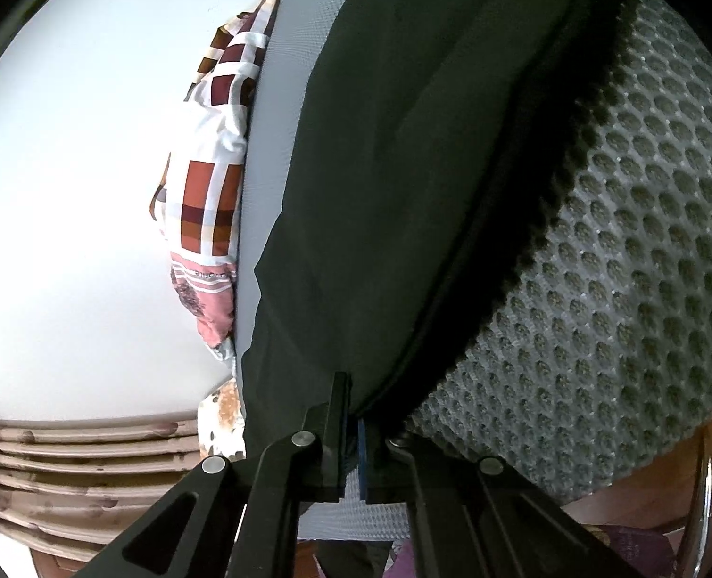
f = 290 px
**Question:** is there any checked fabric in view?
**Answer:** Yes, there's some checked fabric by the pale wall.

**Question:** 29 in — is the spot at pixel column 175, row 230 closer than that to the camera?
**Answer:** Yes

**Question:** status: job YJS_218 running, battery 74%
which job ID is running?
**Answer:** The running job is YJS_218.

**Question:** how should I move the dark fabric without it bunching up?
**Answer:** Lift it slowly by an edge and let it hang free before moving it across.

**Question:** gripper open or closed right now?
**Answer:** Closed, pinching dark fabric

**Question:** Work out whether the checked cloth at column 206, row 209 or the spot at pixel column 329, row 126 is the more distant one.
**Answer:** The checked cloth at column 206, row 209

